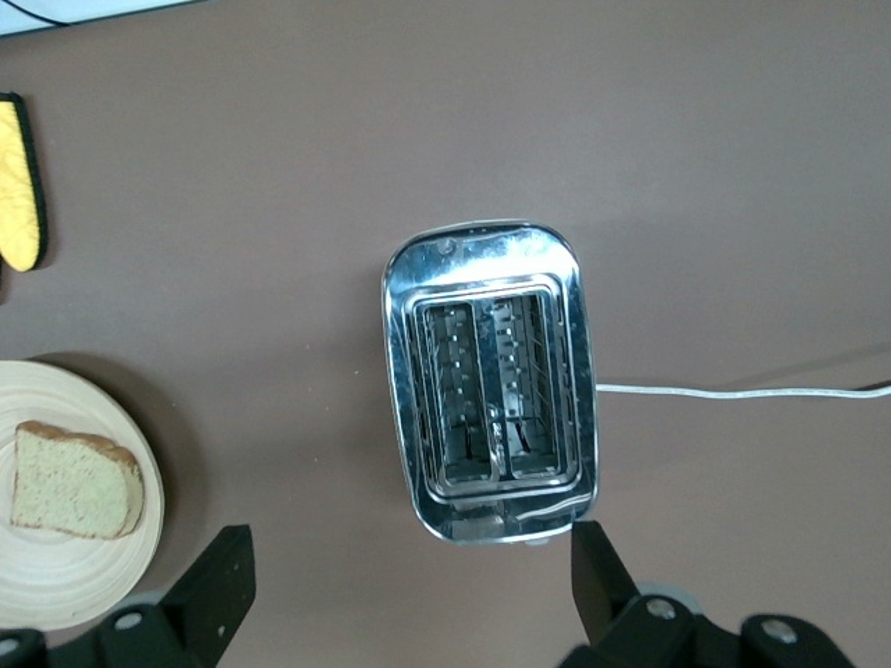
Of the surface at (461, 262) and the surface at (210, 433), the surface at (461, 262) is higher.
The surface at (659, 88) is 0 in above the table.
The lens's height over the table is 23 in.
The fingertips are 17 in off the table.
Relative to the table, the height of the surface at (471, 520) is 7 in.
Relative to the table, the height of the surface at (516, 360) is 4 in.
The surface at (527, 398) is 4 in above the table.
